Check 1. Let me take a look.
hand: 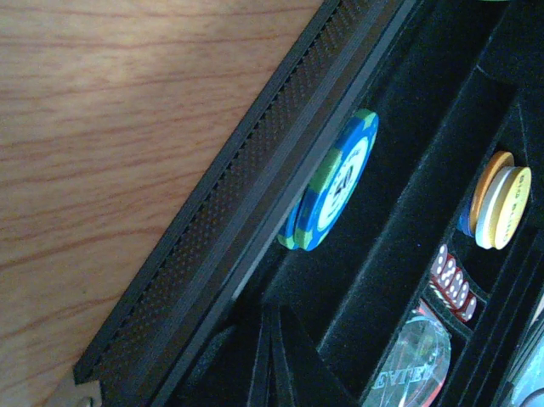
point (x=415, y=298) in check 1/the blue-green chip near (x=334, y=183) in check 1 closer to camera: The blue-green chip near (x=334, y=183) in check 1.
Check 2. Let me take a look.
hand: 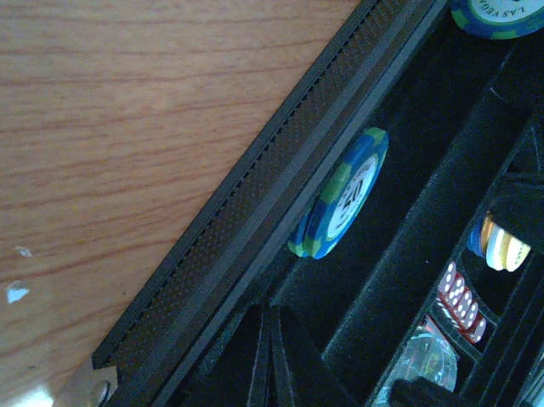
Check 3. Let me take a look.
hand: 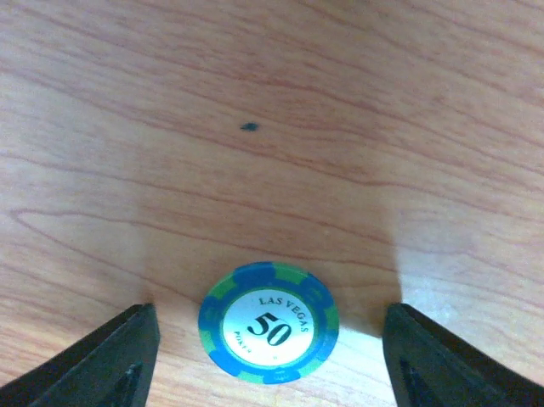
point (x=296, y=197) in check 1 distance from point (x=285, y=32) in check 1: 2 inches.
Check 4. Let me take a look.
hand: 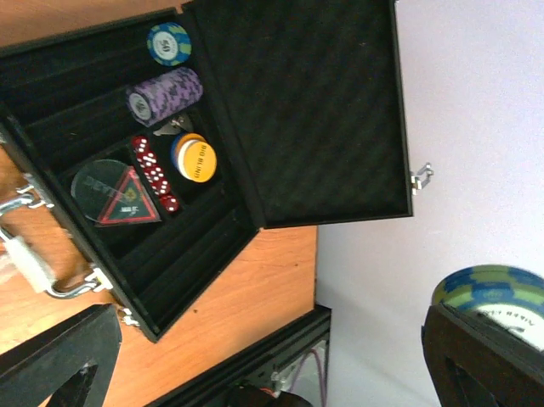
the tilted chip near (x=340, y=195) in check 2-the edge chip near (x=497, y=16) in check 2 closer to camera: The tilted chip.
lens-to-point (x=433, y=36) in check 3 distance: 3 inches.
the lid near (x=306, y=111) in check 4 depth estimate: 15 inches.
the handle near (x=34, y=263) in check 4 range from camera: 11 inches.
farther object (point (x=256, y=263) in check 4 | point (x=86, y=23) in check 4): Point (x=256, y=263) in check 4.
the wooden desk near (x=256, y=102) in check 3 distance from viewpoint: 3 inches.
